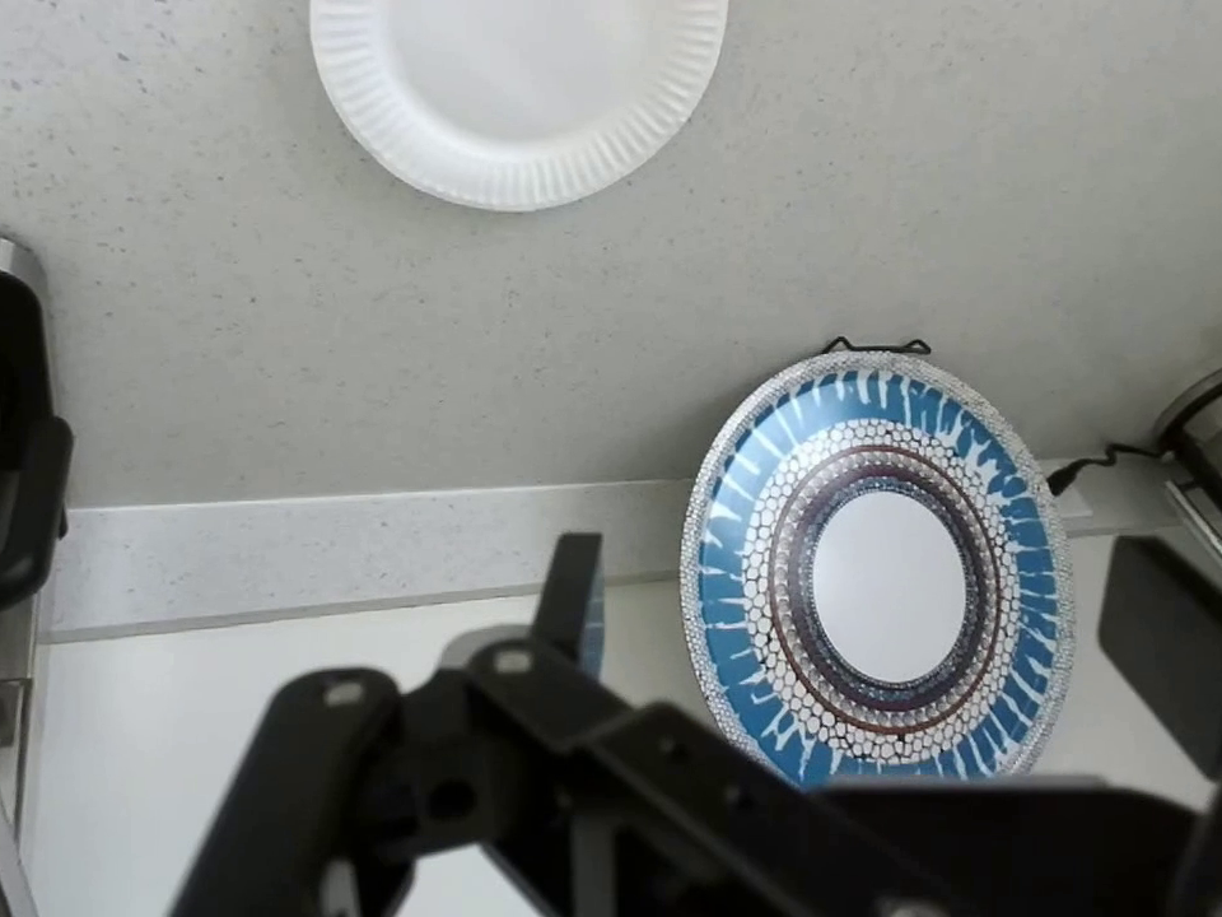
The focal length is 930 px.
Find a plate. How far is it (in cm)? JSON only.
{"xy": [519, 89], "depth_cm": 53.9}
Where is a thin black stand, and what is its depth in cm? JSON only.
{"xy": [877, 344], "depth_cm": 84.1}
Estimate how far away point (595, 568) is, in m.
0.146
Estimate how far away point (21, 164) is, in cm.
48.6
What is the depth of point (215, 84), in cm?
48.5
